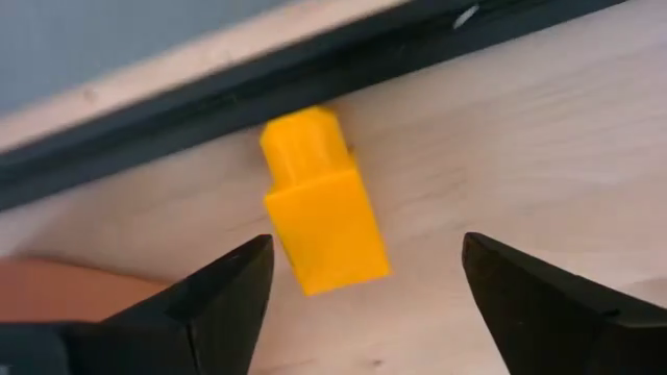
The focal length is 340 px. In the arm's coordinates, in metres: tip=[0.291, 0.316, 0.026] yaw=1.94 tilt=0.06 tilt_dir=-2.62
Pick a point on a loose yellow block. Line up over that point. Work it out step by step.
Loose yellow block: pixel (317, 203)
Going straight down, the gripper lands at: (367, 249)
Gap right in the image ≈ -0.015 m
Gap up in the image ≈ 0.016 m
Image right, in the arm's axes = (cos(yaw), sin(yaw)) = (cos(1.94), sin(1.94)) = (-0.361, 0.933)
Image up, in the arm's axes = (-sin(yaw), cos(yaw)) = (-0.933, -0.361)
Move = gap right × image right + gap up × image up = -0.015 × (-0.361, 0.933) + 0.016 × (-0.933, -0.361) = (-0.010, -0.020) m
New position = tip + move = (0.291, 0.316) + (-0.010, -0.020) = (0.281, 0.296) m
Distance to move = √((-0.010)² + (-0.020)²) = 0.022 m
Lined up before moving (within 0.02 m)? 0.022 ≥ 0.02, so no
